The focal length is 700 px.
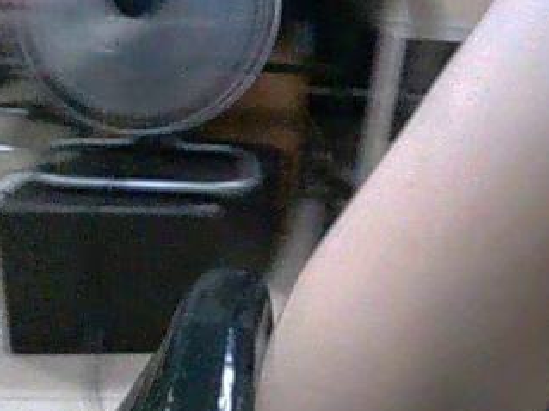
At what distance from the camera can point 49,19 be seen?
1107 millimetres

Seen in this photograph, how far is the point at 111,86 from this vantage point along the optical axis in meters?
1.117

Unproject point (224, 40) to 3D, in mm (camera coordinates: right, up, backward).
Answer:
(-79, 259, -1110)

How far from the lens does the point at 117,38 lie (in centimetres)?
110.6

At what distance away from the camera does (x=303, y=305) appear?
0.065 meters

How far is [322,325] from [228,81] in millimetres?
1077

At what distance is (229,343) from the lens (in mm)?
68

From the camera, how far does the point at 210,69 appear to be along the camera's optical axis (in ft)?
3.655

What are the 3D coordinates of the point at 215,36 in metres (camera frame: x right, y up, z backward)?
(-0.092, 0.264, -1.109)

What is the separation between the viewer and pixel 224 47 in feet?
3.643

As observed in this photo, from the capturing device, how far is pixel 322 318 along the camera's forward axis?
0.060 meters

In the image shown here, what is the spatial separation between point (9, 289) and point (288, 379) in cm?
114.6

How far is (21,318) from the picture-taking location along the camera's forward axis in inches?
45.16

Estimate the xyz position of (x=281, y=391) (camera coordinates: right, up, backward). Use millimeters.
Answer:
(1, -17, -61)
